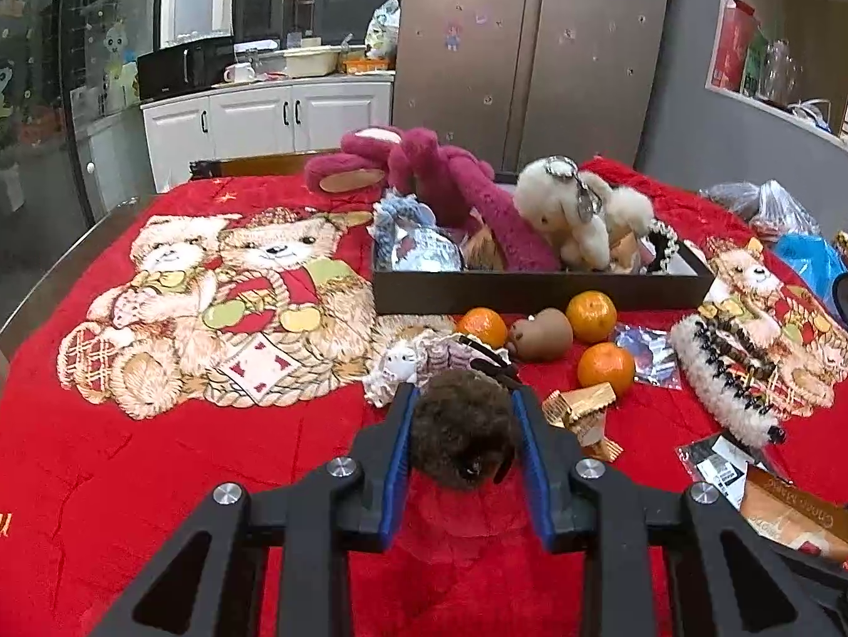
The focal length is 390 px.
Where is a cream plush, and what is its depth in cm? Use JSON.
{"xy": [582, 216], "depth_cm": 26.8}
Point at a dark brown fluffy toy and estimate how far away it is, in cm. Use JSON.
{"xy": [463, 431], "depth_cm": 9.5}
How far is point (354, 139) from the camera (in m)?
0.37
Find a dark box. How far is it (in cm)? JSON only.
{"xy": [401, 292], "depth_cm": 27.8}
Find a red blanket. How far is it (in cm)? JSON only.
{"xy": [515, 606], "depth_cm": 13.2}
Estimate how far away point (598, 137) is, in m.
1.25
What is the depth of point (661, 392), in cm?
24.7
